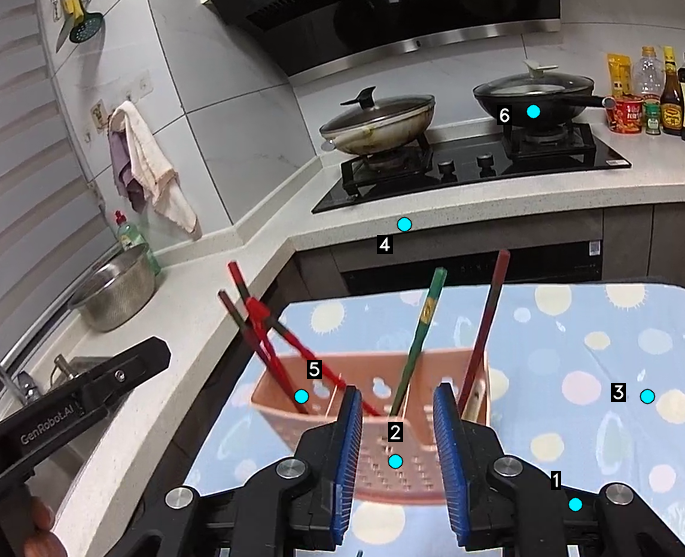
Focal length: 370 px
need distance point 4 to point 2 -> 543 mm
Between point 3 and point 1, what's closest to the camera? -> It looks like point 1 is nearer.
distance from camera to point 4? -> Depth: 735 mm.
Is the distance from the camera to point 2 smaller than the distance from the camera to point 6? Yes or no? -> Yes
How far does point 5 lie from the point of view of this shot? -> Looks like 333 mm.
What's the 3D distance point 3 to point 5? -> Around 363 mm, point to point.
